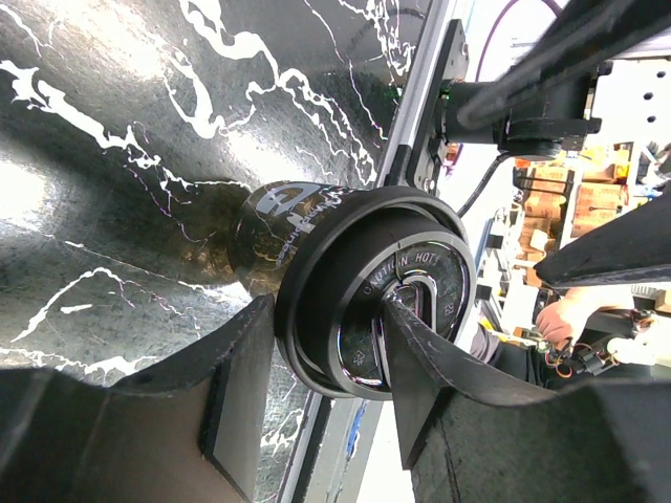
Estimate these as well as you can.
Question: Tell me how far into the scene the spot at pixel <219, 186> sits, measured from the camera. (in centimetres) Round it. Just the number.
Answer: 21

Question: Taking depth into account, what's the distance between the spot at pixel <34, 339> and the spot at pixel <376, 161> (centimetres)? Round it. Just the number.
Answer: 28

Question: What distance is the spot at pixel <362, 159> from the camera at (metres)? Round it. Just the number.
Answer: 0.33

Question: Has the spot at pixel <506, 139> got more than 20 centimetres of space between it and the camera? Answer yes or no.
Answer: yes

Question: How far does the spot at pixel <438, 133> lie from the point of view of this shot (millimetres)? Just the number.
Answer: 431

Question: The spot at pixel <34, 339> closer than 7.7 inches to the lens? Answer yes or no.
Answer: yes

